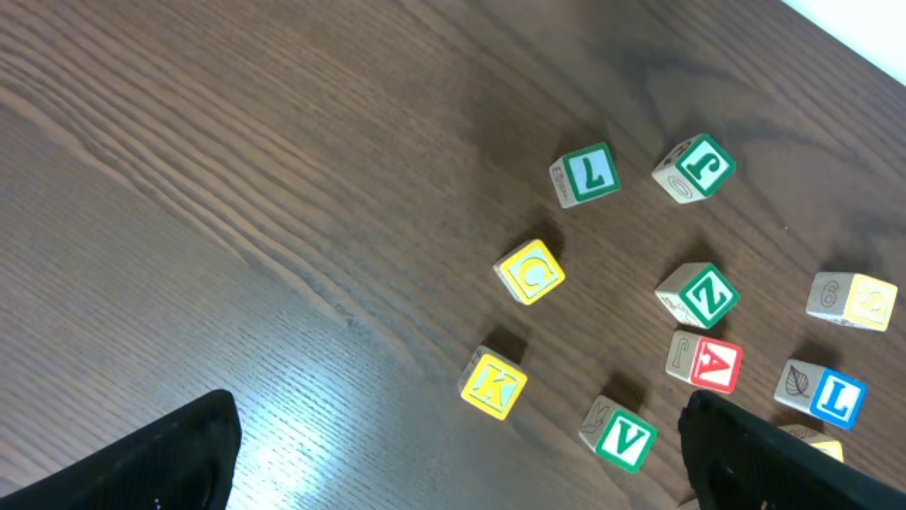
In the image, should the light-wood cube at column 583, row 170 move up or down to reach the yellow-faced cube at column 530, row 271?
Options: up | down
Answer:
down
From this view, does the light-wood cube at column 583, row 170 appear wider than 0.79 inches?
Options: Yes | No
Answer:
Yes
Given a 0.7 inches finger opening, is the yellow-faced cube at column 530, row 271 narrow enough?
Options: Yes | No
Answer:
No
